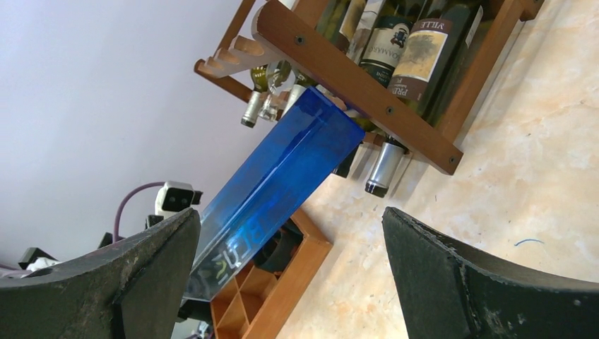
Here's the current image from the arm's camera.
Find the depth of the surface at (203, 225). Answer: 347 millimetres
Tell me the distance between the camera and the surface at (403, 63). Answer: 375 millimetres
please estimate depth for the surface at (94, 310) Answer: 70 millimetres
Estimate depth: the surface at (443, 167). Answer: 343 millimetres
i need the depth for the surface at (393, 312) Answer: 338 millimetres
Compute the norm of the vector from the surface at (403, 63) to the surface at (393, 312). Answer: 293 millimetres
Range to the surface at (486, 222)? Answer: 298 millimetres
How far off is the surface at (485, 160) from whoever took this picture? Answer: 325 millimetres
